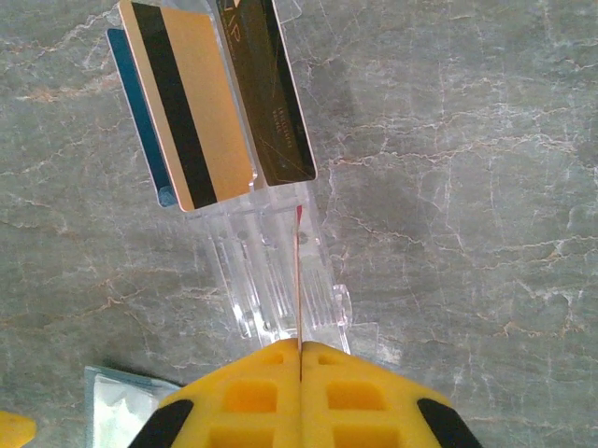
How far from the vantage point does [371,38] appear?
0.682ft

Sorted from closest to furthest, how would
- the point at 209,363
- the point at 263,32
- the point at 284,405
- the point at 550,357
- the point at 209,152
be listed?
1. the point at 284,405
2. the point at 263,32
3. the point at 209,152
4. the point at 550,357
5. the point at 209,363

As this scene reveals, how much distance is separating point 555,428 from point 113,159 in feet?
1.145

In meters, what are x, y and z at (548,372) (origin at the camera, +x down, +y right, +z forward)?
(0.095, 0.152, 0.225)

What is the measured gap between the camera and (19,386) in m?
0.339

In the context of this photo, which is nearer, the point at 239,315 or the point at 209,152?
the point at 209,152

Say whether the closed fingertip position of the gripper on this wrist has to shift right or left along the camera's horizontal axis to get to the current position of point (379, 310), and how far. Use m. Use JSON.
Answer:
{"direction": "right", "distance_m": 0.051}

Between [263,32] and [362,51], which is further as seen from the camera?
[362,51]

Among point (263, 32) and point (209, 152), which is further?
point (209, 152)

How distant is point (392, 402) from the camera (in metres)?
0.063

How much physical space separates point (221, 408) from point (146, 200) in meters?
0.229

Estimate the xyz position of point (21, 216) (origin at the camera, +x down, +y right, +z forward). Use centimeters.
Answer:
(-0.4, -23.0, 29.5)

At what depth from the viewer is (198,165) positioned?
167mm

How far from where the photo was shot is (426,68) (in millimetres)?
205

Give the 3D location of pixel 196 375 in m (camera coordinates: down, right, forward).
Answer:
(0.123, -0.084, 0.288)

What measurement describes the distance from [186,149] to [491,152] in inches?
6.49

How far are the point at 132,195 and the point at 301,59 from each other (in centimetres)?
15.5

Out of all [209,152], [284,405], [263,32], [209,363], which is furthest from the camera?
[209,363]

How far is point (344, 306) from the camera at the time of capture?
246 millimetres

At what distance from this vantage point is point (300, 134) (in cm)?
14.8

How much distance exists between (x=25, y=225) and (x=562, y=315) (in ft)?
1.290

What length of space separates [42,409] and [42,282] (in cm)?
13.1

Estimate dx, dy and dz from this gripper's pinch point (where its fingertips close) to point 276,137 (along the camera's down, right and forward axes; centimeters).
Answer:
(-7.0, -1.2, 6.0)

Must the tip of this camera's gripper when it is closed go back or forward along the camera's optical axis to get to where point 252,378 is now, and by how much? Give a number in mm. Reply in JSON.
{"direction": "back", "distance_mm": 22}

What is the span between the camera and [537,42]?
19.0 centimetres

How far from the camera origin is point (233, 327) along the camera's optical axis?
27.0cm

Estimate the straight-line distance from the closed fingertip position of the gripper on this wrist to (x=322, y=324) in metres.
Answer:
0.163
